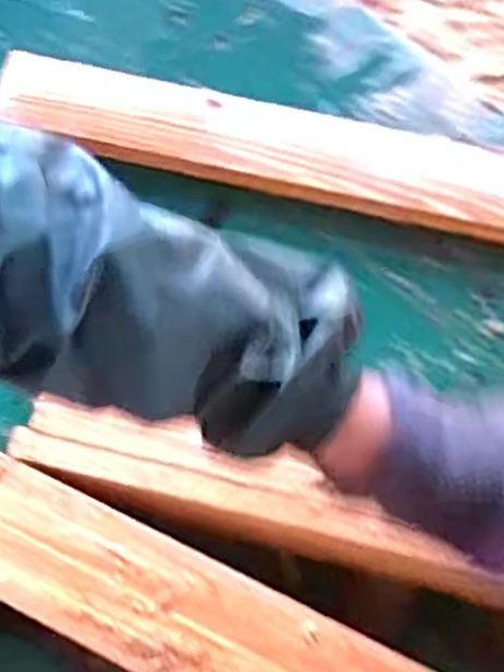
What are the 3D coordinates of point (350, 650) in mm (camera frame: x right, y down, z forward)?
(56, 182, 447)

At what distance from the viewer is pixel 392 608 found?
0.595 meters

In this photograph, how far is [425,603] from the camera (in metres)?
0.605

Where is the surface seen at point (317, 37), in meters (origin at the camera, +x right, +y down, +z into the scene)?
(0.058, -0.274, 0.770)

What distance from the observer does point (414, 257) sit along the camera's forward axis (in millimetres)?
655

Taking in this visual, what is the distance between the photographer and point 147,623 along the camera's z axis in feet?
1.443

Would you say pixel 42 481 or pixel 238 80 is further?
pixel 238 80

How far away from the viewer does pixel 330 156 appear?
0.673 meters

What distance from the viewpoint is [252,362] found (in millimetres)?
338

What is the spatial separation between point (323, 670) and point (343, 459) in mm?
156

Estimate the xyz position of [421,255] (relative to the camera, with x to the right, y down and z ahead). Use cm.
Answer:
(13.4, -6.2, 65.7)

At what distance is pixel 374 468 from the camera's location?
0.355 m

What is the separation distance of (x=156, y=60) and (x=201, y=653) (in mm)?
568

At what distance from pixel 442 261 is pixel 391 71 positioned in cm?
21.1

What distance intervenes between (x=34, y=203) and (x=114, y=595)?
0.247m

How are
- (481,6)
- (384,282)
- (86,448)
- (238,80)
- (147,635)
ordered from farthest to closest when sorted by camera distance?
1. (481,6)
2. (238,80)
3. (384,282)
4. (86,448)
5. (147,635)

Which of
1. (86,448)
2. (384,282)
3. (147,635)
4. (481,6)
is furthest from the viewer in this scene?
(481,6)

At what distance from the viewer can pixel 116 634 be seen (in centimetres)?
43.6

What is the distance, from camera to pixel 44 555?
1.481ft

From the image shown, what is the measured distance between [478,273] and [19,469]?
0.392 m

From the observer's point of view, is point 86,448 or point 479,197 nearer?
point 86,448

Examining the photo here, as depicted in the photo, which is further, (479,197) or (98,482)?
(479,197)

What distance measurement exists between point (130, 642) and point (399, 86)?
55.2 cm
